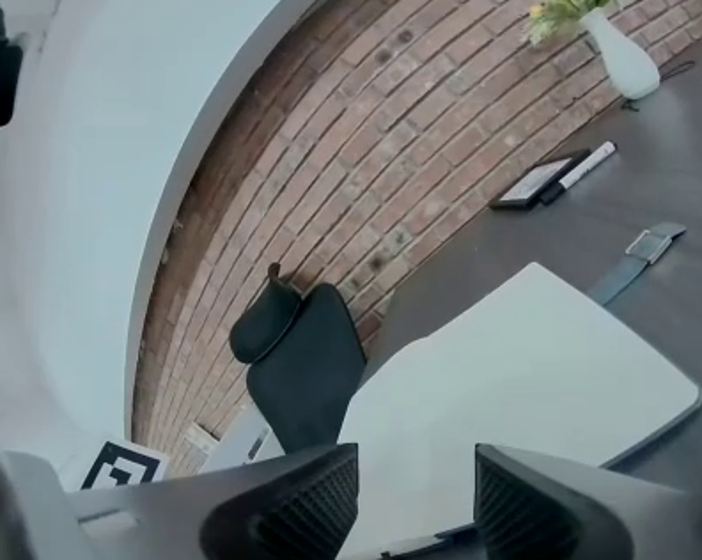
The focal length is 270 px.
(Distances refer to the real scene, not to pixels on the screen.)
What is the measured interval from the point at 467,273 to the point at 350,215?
0.419 meters

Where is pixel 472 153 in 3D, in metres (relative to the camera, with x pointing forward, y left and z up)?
(0.576, -0.274, 0.313)

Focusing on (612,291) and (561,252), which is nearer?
(612,291)

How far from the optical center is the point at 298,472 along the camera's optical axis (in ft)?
0.219

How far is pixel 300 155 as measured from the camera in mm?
709

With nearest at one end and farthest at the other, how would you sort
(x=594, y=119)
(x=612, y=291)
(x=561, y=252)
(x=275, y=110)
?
1. (x=612, y=291)
2. (x=561, y=252)
3. (x=594, y=119)
4. (x=275, y=110)

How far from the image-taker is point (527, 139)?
0.520 metres

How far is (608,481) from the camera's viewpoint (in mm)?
33

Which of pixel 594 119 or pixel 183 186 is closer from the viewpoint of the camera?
pixel 594 119

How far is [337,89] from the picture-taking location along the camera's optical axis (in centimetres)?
62.5

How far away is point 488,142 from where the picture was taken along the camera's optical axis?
1.821 feet

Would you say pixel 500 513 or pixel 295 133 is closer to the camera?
pixel 500 513

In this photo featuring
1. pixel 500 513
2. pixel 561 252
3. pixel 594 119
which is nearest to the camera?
pixel 500 513

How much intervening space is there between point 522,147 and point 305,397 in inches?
33.00

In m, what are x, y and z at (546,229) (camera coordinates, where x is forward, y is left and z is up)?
(0.268, -0.230, 0.069)

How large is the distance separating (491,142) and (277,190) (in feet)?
1.876

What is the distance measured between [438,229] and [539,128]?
1.167ft

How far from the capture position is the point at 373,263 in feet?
2.457

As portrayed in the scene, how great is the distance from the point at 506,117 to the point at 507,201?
0.818ft

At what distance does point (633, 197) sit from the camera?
0.528ft

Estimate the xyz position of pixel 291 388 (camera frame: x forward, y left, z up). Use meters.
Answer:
(0.727, 0.176, -0.300)

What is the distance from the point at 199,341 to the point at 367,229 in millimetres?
872

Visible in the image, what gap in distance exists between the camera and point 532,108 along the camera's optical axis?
0.492 m
